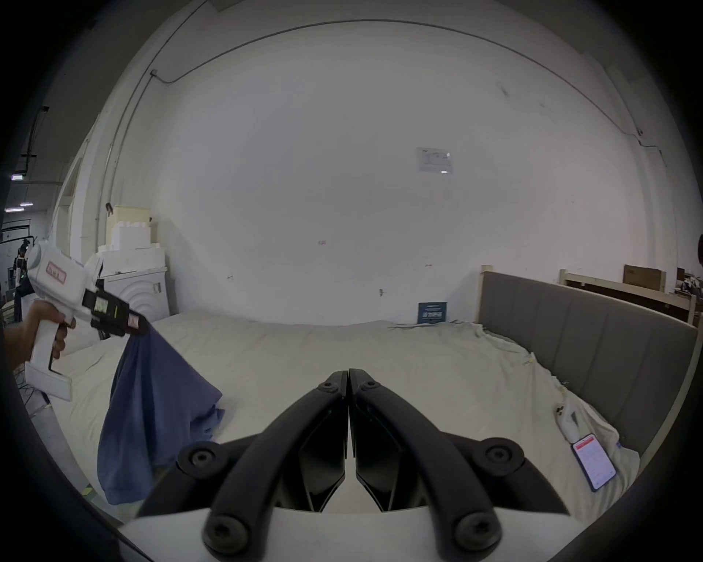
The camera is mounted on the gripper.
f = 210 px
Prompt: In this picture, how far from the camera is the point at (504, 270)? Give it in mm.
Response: 1101 mm

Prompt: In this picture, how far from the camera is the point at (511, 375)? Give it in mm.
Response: 491 mm

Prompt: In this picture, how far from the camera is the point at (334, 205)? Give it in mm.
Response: 1130 mm

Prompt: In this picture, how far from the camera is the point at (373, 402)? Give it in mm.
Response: 73 mm

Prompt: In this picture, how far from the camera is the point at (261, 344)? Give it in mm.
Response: 846 mm

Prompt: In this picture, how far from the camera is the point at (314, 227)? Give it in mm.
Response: 1154 mm

